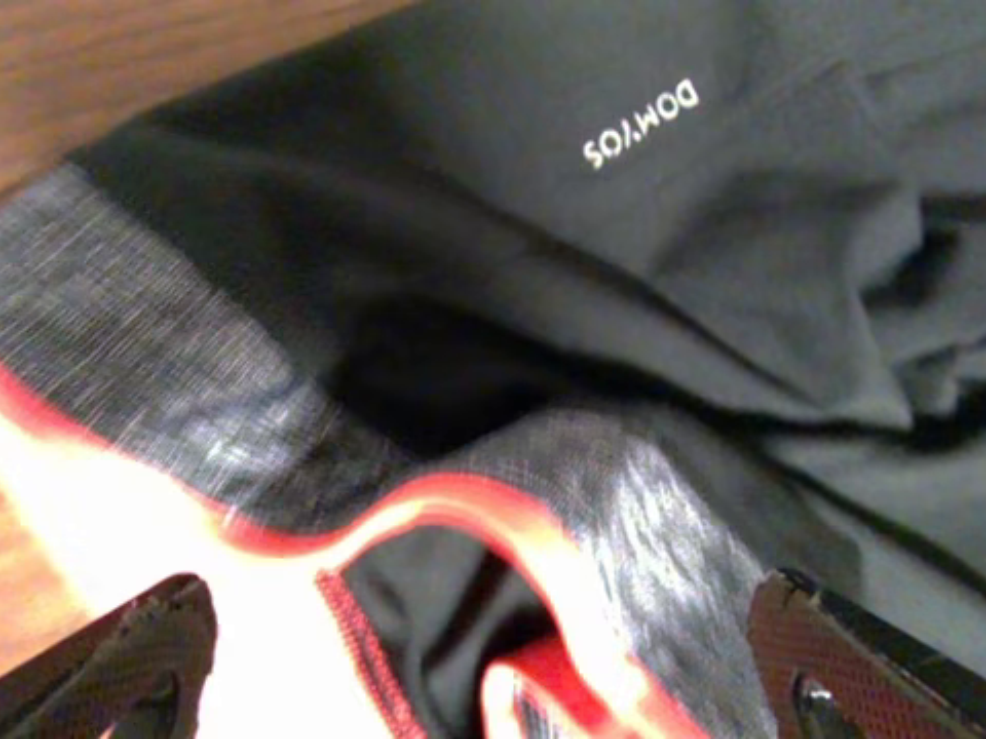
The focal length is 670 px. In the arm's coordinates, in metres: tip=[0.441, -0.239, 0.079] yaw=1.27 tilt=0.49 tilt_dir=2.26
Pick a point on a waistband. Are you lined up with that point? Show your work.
Waistband: pixel (132, 349)
Going straight down, the gripper lands at: (392, 484)
Gap right in the image ≈ -0.062 m
Gap up in the image ≈ 0.034 m
Image right, in the arm's axes = (cos(yaw), sin(yaw)) = (cos(1.27), sin(1.27)) = (0.296, 0.955)
Image up, in the arm's axes = (-sin(yaw), cos(yaw)) = (-0.955, 0.296)
Move = gap right × image right + gap up × image up = -0.062 × (0.296, 0.955) + 0.034 × (-0.955, 0.296) = (-0.051, -0.049) m
New position = tip + move = (0.441, -0.239) + (-0.051, -0.049) = (0.390, -0.288) m
Length of the move = √((-0.051)² + (-0.049)²) = 0.071 m
Lined up (within 0.02 m)? 0.071 ≥ 0.02, so no
